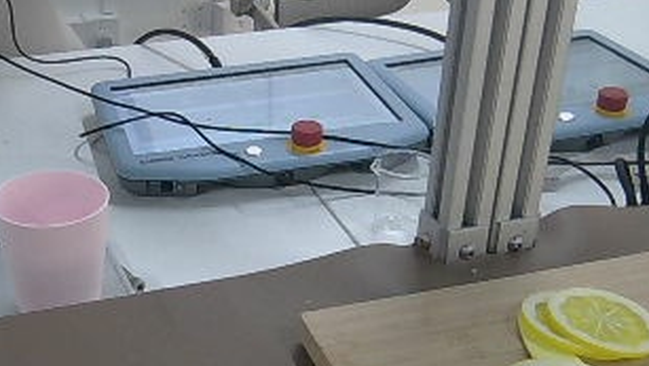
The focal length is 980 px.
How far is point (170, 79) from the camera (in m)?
1.039
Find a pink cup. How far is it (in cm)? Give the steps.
Position in the image: (51, 214)
Edge pixels: (1, 241), (106, 241)
Size in the image = 106 - 1 = 105 px
Real size ≈ 6.6 cm
Depth = focal length · real size / size in the image = 980 · 6.6 / 105 = 61.6 cm
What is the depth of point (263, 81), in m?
1.034
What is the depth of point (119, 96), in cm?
100.5
